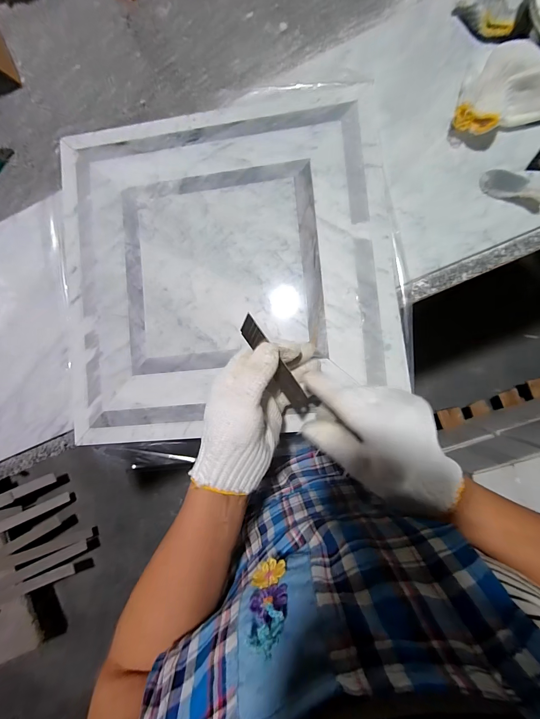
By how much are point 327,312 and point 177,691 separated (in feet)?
1.079

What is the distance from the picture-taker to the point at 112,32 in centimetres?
43.5

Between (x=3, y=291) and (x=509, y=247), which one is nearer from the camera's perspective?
(x=509, y=247)

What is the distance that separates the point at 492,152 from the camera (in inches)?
13.86

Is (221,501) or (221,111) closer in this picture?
(221,501)

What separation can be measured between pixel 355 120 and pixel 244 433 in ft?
1.248

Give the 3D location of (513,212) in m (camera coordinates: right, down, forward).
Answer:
(0.279, -0.169, 0.351)

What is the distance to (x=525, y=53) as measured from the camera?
12.22 inches

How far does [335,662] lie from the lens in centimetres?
15.8

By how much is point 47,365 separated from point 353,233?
0.419m

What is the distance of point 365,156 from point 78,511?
1574 mm

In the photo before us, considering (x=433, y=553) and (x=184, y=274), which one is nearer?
(x=433, y=553)

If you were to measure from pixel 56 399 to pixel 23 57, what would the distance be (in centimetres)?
50.8

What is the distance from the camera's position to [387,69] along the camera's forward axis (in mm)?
369

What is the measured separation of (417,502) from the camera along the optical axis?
251mm

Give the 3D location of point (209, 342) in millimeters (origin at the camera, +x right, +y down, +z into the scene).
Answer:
(-73, -20, 367)

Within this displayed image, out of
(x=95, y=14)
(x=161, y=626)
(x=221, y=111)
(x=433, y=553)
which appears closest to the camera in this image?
(x=433, y=553)

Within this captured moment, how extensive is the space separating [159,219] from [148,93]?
7.71 inches

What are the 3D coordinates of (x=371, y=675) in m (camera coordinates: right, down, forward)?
(0.050, 0.154, 0.149)

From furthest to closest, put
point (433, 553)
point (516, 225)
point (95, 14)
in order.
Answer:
1. point (95, 14)
2. point (516, 225)
3. point (433, 553)

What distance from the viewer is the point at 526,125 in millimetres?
358

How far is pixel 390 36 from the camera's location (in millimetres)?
375

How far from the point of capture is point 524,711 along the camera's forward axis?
0.128 m
